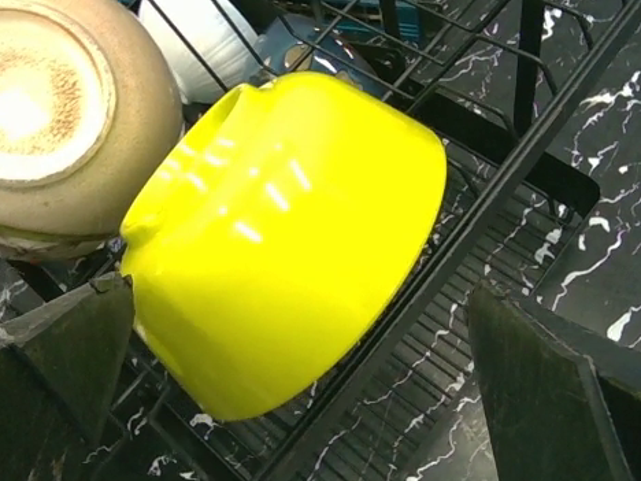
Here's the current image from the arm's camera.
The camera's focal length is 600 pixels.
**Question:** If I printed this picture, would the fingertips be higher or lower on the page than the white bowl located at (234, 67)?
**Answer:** lower

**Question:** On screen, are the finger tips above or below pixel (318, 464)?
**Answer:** above

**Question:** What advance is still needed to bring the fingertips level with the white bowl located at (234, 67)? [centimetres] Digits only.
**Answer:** 25.8

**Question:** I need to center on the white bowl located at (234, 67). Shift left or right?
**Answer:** left

